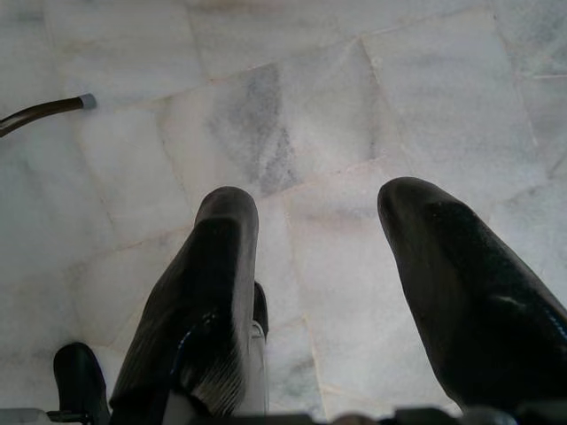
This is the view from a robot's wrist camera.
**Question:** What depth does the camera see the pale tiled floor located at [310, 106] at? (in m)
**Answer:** 0.691 m

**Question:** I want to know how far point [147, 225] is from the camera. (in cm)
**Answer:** 65.4 cm

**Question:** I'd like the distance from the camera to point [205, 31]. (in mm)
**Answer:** 703 mm

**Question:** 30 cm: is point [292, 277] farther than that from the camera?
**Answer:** yes

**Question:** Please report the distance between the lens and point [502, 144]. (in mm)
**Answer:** 701 mm

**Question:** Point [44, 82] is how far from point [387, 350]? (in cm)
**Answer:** 81.4 cm

